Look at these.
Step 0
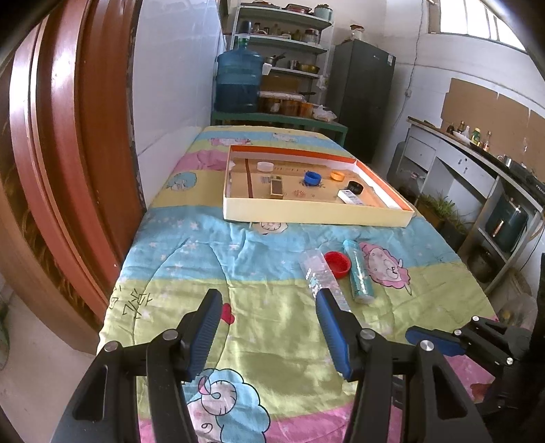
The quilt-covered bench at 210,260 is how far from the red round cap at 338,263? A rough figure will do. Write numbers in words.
five inches
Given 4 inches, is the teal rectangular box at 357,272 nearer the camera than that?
no
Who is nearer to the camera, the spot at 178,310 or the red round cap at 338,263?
the spot at 178,310
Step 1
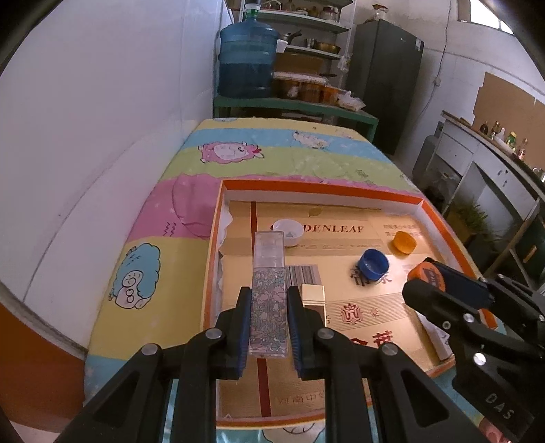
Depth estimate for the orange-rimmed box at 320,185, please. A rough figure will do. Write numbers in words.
ten inches
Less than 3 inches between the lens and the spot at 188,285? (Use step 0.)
no
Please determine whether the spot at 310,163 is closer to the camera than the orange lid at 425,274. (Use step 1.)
no
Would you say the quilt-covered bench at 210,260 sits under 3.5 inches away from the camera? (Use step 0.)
no
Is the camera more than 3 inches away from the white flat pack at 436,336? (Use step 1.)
yes
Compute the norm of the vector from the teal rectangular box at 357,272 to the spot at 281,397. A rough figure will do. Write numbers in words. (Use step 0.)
six inches
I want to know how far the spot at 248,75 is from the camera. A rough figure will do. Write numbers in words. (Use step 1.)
thirty-one inches
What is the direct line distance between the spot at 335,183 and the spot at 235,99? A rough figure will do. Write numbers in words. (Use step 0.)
thirty-eight inches
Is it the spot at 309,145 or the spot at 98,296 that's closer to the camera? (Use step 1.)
the spot at 98,296
